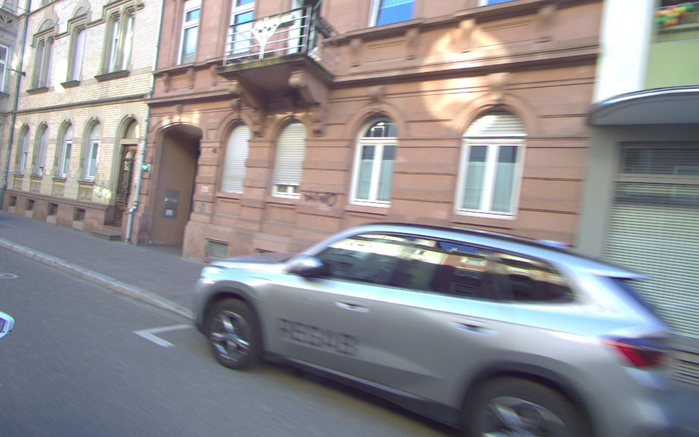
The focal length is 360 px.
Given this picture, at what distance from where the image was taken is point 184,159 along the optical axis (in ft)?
40.1

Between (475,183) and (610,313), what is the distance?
440 centimetres

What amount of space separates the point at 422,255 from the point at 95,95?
599 inches

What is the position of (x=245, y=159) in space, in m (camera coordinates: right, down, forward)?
(-2.74, -1.71, 9.31)

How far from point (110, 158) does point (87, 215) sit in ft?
7.23

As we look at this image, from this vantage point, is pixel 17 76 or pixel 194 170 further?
pixel 17 76

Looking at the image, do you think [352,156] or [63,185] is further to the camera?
[63,185]

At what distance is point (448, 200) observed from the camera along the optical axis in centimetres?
634

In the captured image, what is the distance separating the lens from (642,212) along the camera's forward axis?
5259mm

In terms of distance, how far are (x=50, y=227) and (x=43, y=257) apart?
24.4ft

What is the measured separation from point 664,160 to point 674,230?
98cm

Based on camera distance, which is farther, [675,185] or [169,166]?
[169,166]

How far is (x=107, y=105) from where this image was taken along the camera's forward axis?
12.7 meters

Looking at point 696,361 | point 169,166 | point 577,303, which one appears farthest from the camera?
point 169,166

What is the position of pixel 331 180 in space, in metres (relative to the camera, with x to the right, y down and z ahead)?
(-0.41, -0.98, 7.62)

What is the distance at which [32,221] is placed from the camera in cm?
1459

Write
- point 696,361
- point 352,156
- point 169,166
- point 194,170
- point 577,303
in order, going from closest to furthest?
point 577,303 < point 696,361 < point 352,156 < point 169,166 < point 194,170

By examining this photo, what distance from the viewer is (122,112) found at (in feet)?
40.0

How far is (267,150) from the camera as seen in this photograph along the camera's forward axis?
28.4 feet

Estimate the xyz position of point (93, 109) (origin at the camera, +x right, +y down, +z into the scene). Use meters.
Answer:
(-9.50, -4.21, 13.25)

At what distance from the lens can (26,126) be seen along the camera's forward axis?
54.0ft

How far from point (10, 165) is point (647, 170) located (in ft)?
78.0

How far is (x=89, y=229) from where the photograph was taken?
12682 mm
